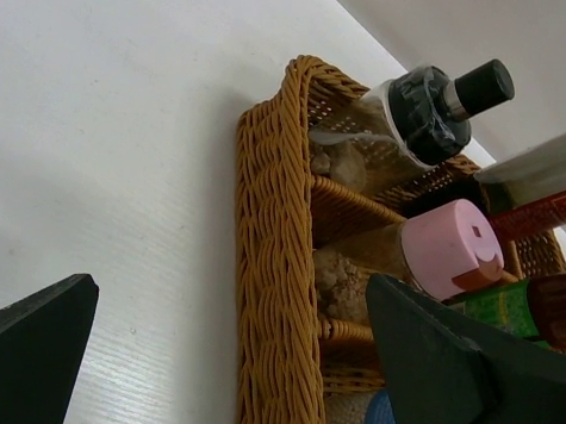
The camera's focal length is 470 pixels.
Q1. Please compare the spot at pixel (400,189) and the spot at pixel (185,324) and say which is nearer to the camera.
A1. the spot at pixel (185,324)

Q2. Taking depth into account, what's the distance between the spot at pixel (364,340) and the spot at pixel (479,154), in centimeters?
A2. ~49.3 centimeters

Q3. Does the spot at pixel (364,340) lie farther from the camera than the spot at pixel (151,105)? Return a boolean.
A3. false

Q4. The spot at pixel (349,137) is it farther from camera than the spot at pixel (479,154)? Return a boolean.
A4. false

Q5. Along the viewing direction, how far away is the spot at pixel (303,172), in centimeters?
A5. ~26.6 centimeters

Q6. What's the spatial distance between the spot at pixel (400,189) and the spot at pixel (185,324), in centimeters?
A6. ~26.7 centimeters

